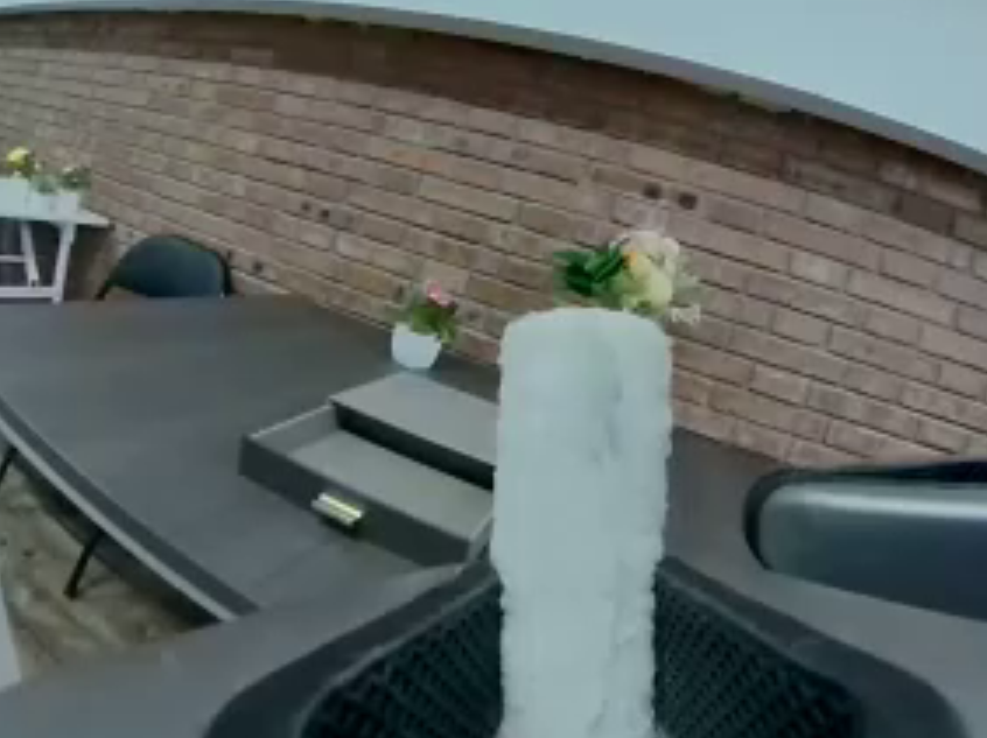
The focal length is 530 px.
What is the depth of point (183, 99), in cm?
127.6
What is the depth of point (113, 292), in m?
1.238
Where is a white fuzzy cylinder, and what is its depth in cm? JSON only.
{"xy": [579, 498], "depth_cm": 8.8}
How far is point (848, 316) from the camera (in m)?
0.959
